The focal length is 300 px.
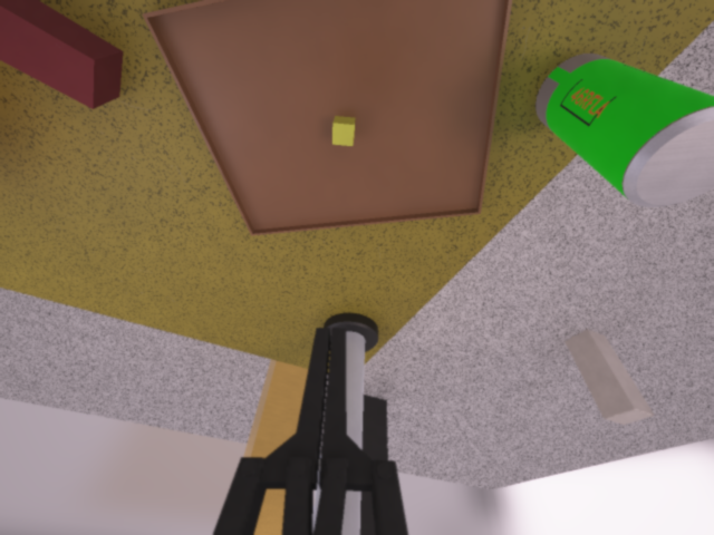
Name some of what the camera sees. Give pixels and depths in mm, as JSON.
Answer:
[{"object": "block", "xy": [343, 130], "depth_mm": 257}, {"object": "can", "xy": [633, 128], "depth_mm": 156}, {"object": "tray", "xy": [324, 70], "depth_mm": 243}]

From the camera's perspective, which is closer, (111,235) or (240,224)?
(240,224)

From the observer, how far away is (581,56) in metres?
0.22

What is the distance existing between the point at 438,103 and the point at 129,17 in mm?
246

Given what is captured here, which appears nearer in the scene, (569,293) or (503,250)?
(503,250)

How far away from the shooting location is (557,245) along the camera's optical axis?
1.46 meters

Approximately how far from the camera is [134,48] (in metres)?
0.24

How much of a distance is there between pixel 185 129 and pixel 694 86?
150.8 cm

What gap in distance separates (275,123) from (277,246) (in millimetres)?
151

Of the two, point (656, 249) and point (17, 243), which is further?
point (656, 249)

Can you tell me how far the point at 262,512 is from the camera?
1.14m

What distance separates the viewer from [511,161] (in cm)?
28.8

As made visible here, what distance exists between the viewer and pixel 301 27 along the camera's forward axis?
22.4 centimetres

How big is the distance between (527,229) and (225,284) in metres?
1.39

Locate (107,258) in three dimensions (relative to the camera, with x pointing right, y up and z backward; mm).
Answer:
(-336, 13, -409)

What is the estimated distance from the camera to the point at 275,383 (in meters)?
1.47

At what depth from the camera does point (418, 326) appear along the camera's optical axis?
1965 mm

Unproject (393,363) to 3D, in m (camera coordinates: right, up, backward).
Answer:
(0.277, -0.737, -2.318)
